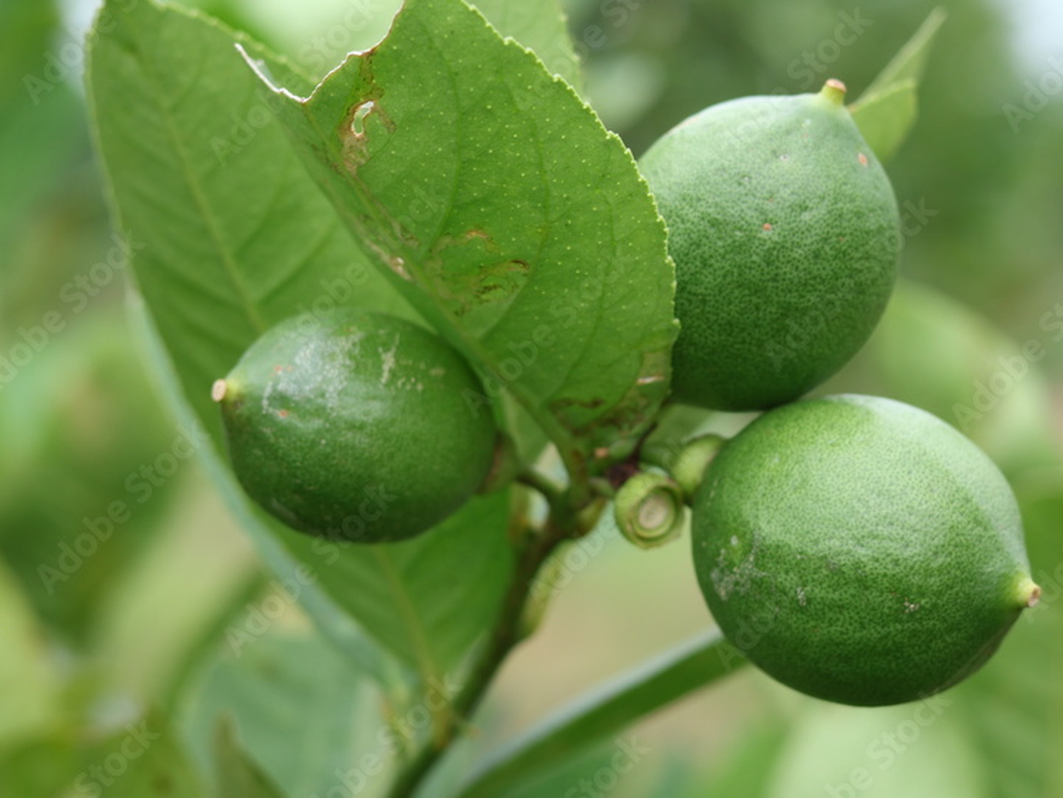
front-most of the green leaf located at (x=248, y=282), the green lime fruit located at (x=860, y=549)	The green lime fruit.
width (the green lime fruit located at (x=860, y=549))	4 cm.
